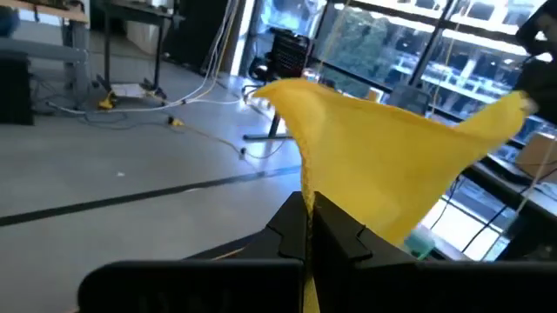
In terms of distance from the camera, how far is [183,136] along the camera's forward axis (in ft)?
8.694

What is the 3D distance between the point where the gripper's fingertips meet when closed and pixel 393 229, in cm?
6.5

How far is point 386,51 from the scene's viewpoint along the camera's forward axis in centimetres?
297.0

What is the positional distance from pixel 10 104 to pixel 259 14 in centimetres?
335.7

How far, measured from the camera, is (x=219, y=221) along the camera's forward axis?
1777 millimetres

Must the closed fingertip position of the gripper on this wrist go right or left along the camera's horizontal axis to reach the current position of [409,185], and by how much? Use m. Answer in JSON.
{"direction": "right", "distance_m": 0.057}

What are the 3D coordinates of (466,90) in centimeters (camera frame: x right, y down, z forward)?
(164.9, -60.7, 247.3)

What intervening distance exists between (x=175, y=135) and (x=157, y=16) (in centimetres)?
107.5

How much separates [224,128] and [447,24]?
7.688ft

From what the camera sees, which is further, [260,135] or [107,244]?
[260,135]

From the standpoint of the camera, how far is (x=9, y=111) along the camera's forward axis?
2.042 m

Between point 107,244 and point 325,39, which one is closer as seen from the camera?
point 107,244

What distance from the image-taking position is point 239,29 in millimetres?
4315

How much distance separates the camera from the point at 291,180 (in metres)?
2.530

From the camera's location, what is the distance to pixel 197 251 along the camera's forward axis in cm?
150.9

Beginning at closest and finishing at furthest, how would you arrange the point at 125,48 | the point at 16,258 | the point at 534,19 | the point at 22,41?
the point at 534,19, the point at 16,258, the point at 22,41, the point at 125,48

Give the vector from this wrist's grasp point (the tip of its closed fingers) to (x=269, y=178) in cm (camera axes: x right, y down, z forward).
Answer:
(-11.0, 14.9, 232.4)

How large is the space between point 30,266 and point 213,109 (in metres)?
2.544

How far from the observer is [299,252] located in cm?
6.3

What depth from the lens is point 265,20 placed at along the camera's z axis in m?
4.278

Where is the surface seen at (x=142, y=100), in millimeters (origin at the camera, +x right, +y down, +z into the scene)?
(-1517, -644, 3063)

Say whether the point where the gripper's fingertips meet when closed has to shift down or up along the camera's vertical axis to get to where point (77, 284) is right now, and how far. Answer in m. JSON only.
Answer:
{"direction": "down", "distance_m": 0.508}

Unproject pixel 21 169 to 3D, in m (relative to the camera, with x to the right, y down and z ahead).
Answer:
(-1.562, 0.060, 1.676)

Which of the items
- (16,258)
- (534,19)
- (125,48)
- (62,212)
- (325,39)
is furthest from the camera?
(125,48)

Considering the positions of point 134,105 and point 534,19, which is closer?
point 534,19

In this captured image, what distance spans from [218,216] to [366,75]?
2.280 m

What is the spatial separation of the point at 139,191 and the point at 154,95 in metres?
1.588
